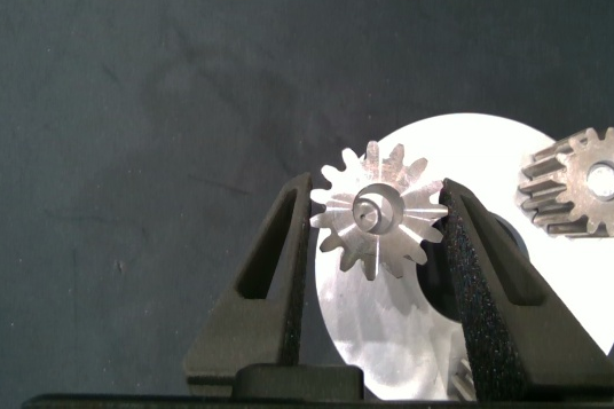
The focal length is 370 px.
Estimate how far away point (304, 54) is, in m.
0.177
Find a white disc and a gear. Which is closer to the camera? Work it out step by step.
White disc: pixel (395, 338), depth ≈ 15.8 cm
Gear: pixel (380, 214), depth ≈ 11.5 cm
Depths: 11.5 < 15.8
Closer to the camera: gear
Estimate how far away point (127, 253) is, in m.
0.167
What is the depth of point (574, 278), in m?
0.162
